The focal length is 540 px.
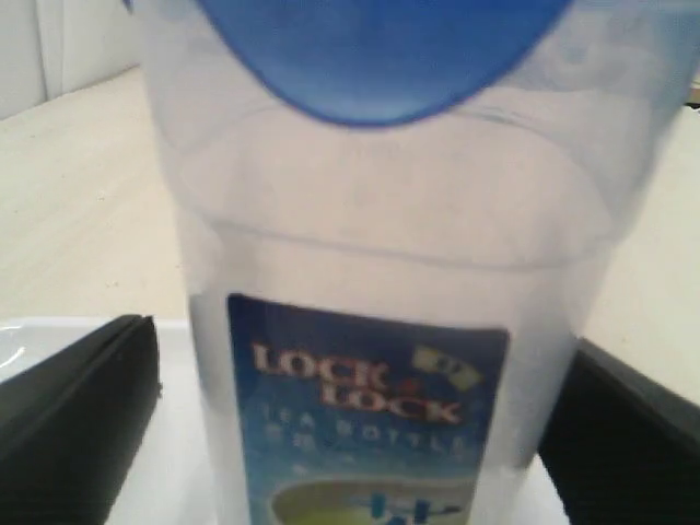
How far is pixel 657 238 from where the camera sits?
1.148 ft

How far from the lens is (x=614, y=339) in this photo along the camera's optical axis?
0.26 meters

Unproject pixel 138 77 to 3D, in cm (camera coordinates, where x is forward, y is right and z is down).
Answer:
(64.6, -24.9, -19.2)

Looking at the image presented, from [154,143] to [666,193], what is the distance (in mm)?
411

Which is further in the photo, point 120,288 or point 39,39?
point 39,39

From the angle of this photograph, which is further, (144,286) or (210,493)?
(144,286)

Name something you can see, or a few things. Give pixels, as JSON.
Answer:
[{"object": "clear container", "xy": [383, 242]}]

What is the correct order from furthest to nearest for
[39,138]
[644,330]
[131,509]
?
[39,138]
[644,330]
[131,509]

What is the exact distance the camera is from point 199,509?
17.2 cm

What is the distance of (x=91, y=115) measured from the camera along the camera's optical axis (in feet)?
1.68

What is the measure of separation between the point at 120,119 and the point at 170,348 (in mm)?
344

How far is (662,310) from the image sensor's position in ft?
0.92

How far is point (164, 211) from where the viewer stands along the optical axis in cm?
35.1

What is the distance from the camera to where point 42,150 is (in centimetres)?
43.1

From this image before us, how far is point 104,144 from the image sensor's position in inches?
17.68

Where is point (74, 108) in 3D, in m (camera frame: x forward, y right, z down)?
(0.530, -0.266, -0.126)

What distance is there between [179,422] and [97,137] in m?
0.34

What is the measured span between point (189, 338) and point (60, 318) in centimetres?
6.0
